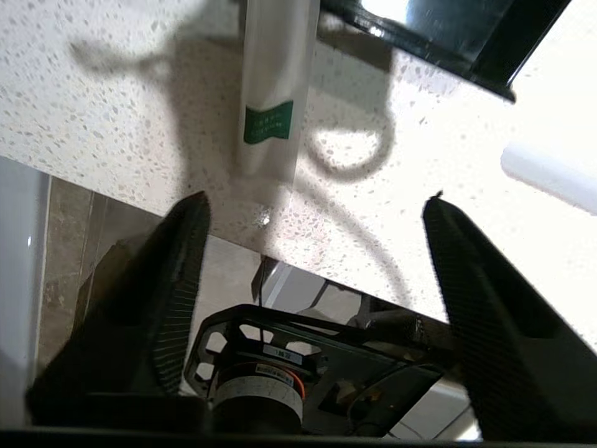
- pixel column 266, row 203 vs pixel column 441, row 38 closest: pixel column 441, row 38
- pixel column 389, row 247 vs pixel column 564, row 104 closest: pixel column 564, row 104
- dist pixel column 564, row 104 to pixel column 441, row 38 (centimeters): 8.6
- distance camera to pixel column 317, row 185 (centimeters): 26.8
